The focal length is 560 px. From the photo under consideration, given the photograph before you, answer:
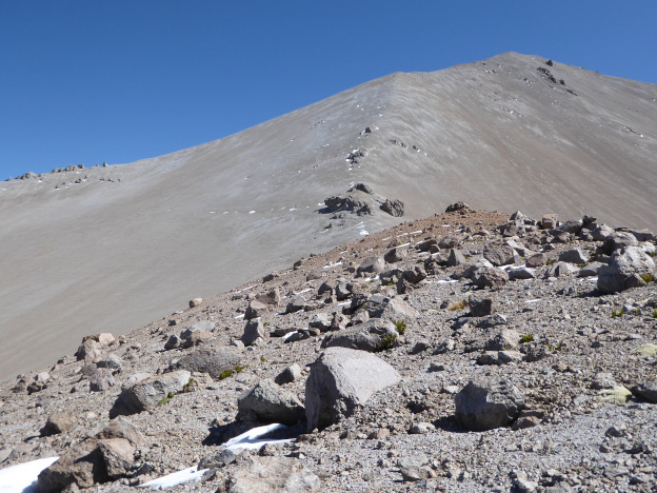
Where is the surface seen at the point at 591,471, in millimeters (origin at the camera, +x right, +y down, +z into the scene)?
(1966, 1682, 4118)

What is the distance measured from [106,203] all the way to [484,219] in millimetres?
44592

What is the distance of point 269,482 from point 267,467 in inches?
10.1

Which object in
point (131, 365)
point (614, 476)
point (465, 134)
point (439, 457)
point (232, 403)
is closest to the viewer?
point (614, 476)

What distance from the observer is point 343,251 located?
22.7m

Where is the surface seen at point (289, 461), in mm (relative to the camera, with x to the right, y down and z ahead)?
(-361, 1973, 5122)

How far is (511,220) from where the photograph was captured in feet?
61.4

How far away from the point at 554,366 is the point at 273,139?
2411 inches

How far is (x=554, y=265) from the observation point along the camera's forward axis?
11310mm

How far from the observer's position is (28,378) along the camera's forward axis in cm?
1492

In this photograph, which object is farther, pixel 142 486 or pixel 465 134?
pixel 465 134

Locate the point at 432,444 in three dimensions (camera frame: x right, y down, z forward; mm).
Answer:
(976, 1856, 5217)

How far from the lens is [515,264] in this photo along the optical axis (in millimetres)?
13090

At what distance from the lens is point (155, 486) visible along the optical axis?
5425mm

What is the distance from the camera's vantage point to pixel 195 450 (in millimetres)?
6303

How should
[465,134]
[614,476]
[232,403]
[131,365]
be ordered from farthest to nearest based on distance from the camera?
[465,134] → [131,365] → [232,403] → [614,476]

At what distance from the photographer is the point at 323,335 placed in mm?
10460

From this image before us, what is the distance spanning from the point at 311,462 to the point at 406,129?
51.6 meters

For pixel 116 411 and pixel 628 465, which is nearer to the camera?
pixel 628 465

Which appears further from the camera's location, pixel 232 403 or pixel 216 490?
pixel 232 403

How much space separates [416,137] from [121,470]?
165 feet

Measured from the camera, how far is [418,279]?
12.9 m

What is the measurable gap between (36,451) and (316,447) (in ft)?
13.4
